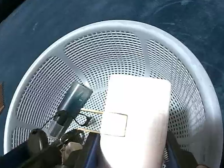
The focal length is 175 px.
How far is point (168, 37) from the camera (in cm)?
15.8
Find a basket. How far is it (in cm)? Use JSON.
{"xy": [186, 52], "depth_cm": 14.7}
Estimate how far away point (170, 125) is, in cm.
19.7
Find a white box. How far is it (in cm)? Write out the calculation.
Location: (135, 127)
Endpoints: (101, 122), (167, 131)
Apparent size = sqrt((167 - 101)^2 + (131 - 122)^2) = 67 px
Real size: about 4.1 cm
Distance = focal length * real size / apparent size = 175 * 4.1 / 67 = 10.7 cm
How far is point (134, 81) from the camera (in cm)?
11.0
